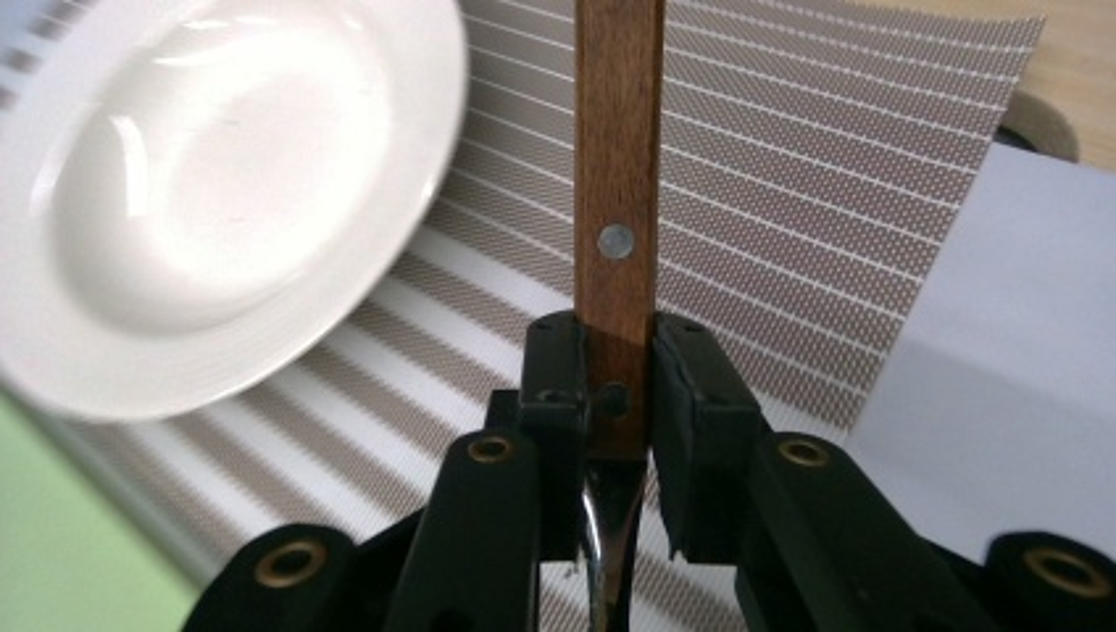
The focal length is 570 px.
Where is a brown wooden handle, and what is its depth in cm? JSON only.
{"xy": [601, 98], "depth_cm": 8.4}
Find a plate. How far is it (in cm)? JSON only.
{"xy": [230, 130], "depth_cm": 24.7}
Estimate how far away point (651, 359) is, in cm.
9.4
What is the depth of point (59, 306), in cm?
21.2
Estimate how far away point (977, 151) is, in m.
0.17
